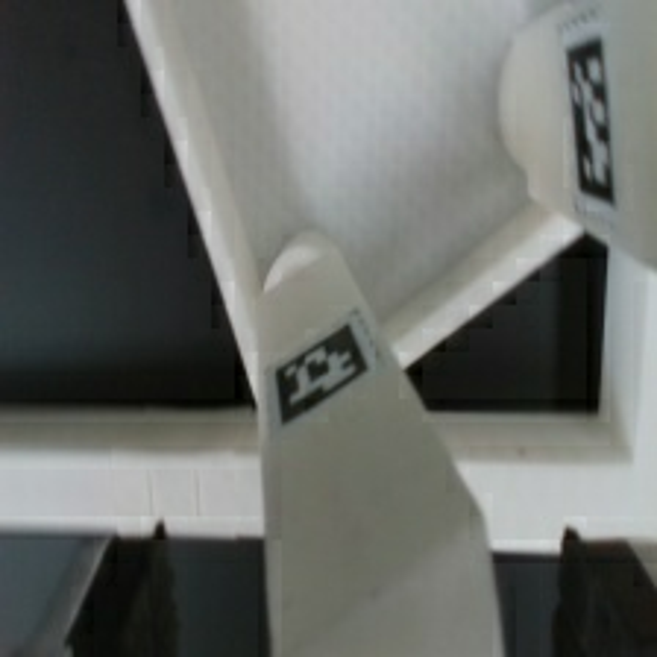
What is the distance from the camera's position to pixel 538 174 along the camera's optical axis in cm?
15.9

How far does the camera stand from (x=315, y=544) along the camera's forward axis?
0.076 m

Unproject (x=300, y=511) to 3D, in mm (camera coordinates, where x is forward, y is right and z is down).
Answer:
(83, -6, 19)

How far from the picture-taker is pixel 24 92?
0.669 ft

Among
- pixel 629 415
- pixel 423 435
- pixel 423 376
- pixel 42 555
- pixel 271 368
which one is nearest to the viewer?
pixel 423 435

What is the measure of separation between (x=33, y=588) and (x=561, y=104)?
26.9 cm

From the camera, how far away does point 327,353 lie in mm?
119

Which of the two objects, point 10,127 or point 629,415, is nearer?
point 629,415

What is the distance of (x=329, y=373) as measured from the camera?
11.1cm

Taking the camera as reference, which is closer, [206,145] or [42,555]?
[206,145]

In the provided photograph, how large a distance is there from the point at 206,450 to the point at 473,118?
0.440 feet

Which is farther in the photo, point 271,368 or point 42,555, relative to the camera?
point 42,555

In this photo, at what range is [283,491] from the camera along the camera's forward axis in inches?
3.49

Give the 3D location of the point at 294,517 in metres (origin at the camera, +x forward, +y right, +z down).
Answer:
(0.082, -0.007, 0.019)

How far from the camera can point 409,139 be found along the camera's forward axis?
191mm

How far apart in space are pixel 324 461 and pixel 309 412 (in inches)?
0.60

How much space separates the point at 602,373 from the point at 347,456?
15.5 cm

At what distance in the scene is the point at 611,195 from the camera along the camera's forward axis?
0.349 ft

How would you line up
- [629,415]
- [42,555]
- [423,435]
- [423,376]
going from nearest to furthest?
[423,435] < [629,415] < [423,376] < [42,555]

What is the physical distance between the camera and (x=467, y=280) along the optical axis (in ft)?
0.596

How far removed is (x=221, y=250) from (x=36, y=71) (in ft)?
0.313

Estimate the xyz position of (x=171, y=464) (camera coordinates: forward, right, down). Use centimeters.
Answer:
(19.1, -6.6, 3.3)

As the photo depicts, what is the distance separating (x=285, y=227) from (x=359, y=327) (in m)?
0.086
